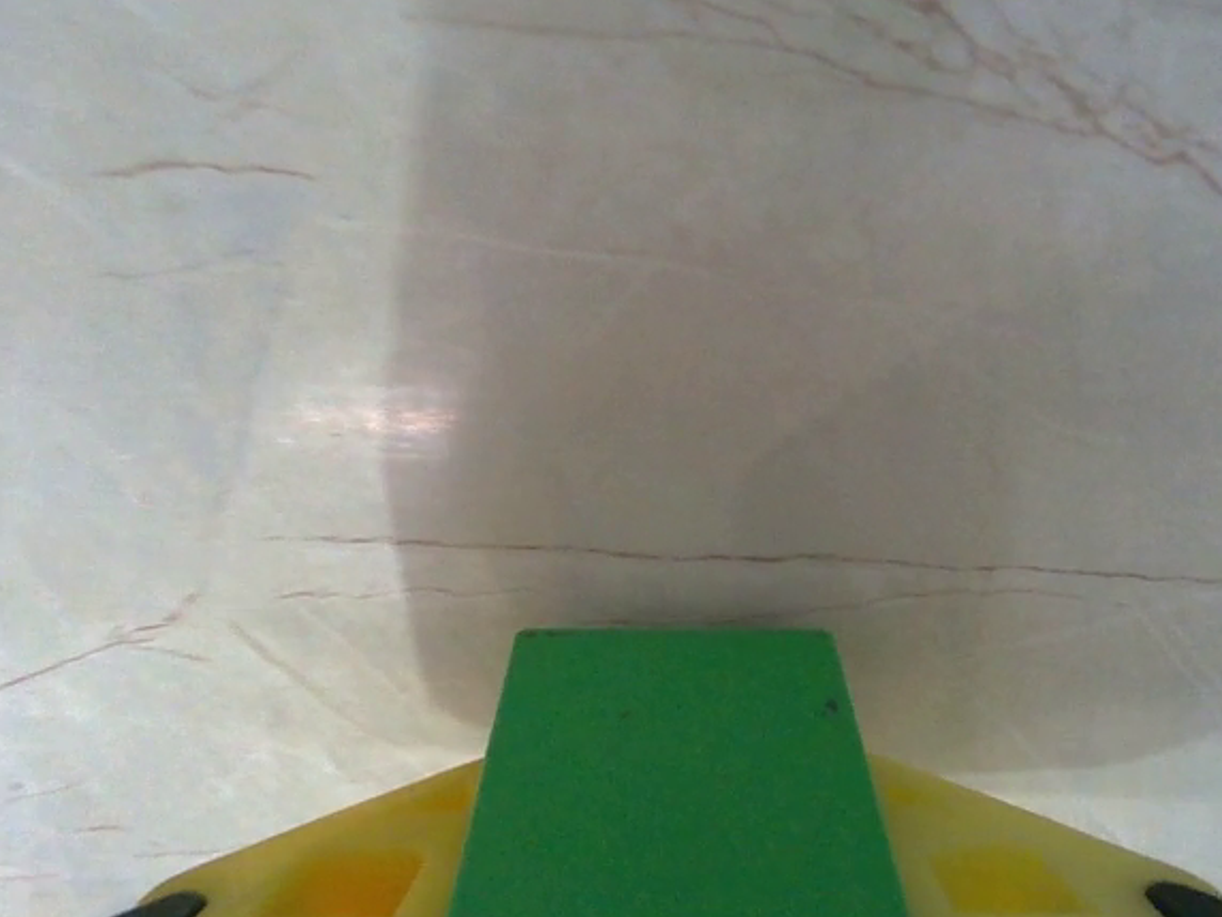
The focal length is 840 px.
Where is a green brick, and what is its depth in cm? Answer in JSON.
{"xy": [678, 834], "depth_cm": 6.6}
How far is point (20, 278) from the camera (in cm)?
7.9
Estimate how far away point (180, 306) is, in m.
0.08
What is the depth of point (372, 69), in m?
0.07
